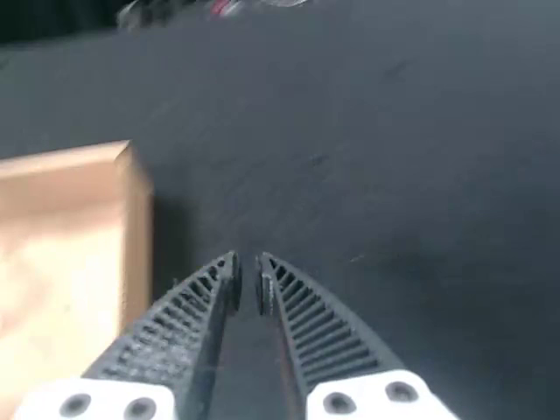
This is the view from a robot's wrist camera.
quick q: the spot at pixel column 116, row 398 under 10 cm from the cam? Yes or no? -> yes
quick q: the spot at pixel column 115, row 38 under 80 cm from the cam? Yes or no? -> yes
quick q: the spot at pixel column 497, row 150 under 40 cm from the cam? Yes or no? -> yes
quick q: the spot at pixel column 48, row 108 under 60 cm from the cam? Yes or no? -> yes
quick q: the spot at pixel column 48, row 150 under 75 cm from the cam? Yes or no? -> yes
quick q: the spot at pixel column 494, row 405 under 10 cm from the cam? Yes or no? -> no
